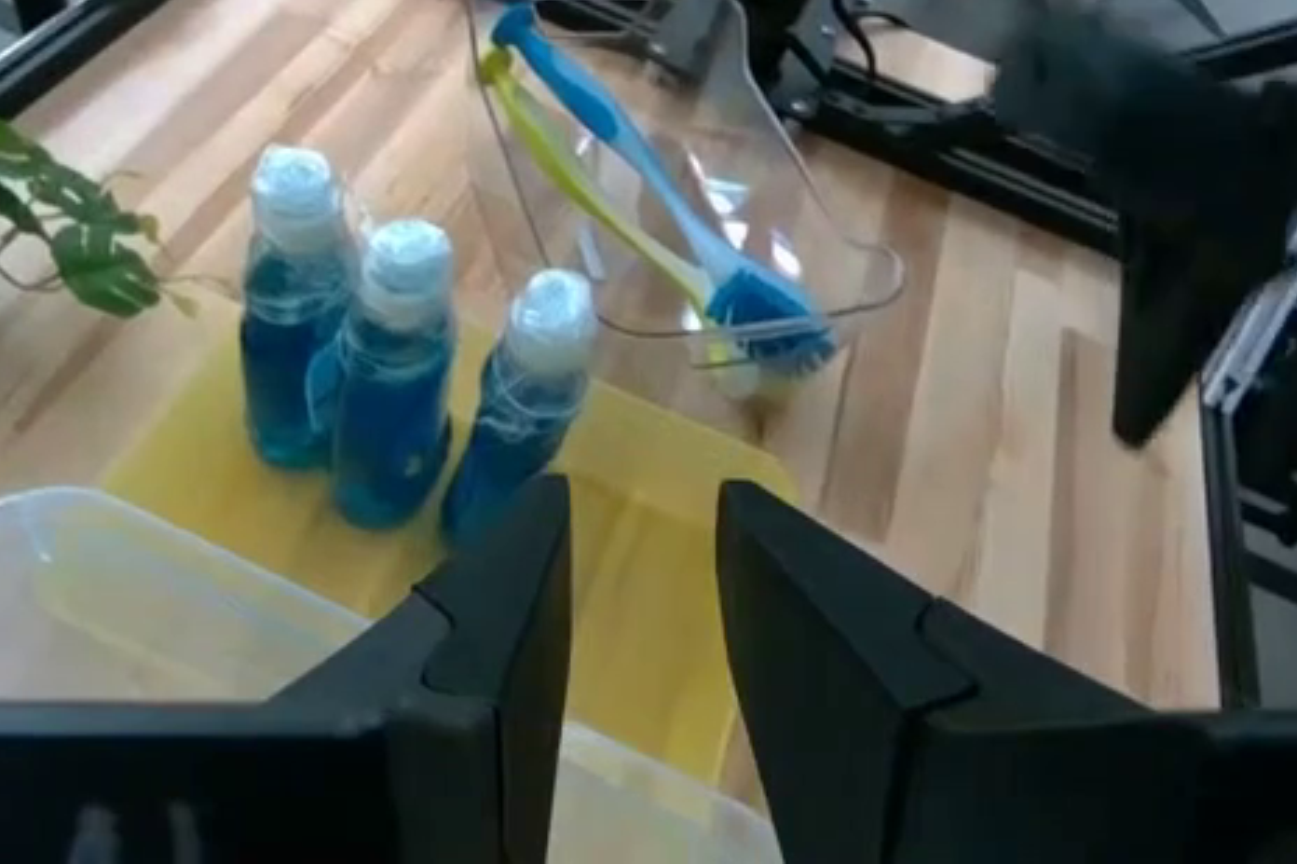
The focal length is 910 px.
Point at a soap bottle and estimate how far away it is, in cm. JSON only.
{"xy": [535, 370], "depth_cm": 31.2}
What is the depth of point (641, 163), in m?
0.509
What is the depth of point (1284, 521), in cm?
74.1
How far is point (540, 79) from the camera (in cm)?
53.3
